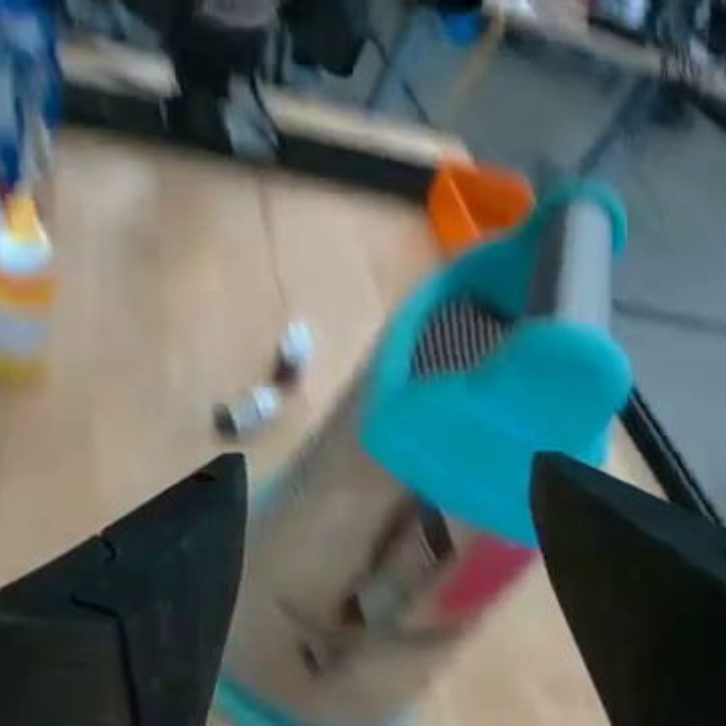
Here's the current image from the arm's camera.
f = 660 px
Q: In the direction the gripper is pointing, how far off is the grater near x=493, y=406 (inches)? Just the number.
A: 2.6
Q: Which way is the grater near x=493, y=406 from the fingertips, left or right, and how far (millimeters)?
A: right: 34
